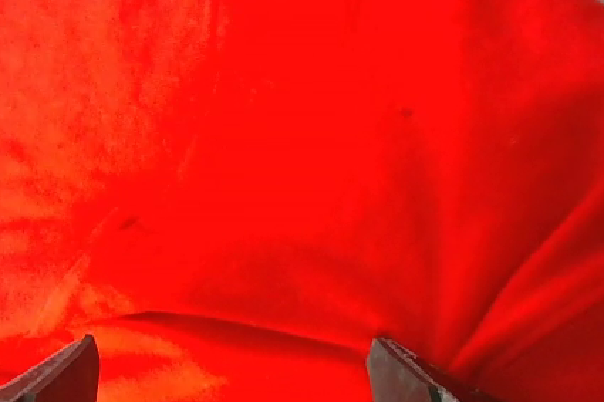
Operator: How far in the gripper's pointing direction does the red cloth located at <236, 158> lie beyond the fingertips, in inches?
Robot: Roughly 2.0 in.
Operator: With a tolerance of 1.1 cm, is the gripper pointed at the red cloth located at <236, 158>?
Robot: no
